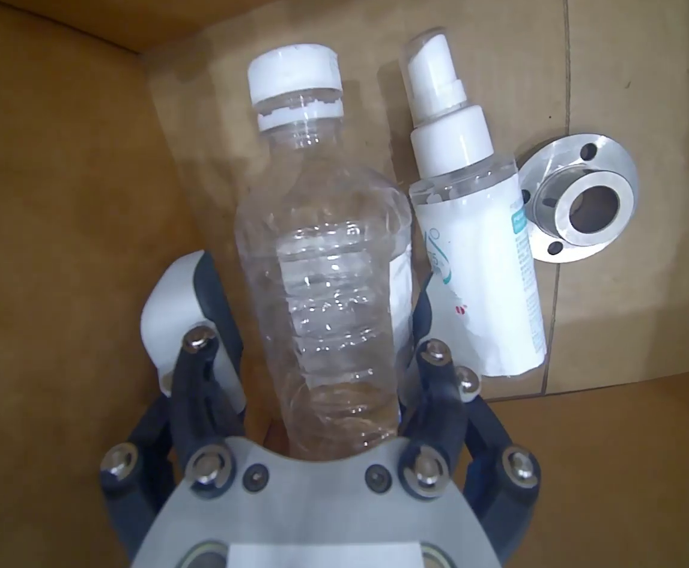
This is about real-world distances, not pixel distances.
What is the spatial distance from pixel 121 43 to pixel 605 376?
29.3cm

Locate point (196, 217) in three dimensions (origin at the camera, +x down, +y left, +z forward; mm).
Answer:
(-36, 79, 145)

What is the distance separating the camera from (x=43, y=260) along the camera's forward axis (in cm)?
7.2

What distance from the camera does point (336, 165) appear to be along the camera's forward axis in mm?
82

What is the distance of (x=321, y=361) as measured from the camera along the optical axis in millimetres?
91

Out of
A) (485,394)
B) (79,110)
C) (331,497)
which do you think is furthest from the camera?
(485,394)

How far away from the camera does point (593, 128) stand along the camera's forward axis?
0.396 ft

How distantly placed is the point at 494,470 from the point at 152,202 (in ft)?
0.496

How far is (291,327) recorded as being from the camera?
0.087m

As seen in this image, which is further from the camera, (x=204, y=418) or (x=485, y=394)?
(x=485, y=394)

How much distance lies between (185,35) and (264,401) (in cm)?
20.4

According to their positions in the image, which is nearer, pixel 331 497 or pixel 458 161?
pixel 331 497

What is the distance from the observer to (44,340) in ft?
0.231

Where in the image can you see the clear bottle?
(318,208)

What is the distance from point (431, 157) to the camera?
0.108 m

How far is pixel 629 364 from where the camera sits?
16.5cm

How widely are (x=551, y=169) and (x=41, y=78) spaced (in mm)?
187

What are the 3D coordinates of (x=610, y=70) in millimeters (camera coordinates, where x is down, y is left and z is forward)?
(-87, -110, 111)
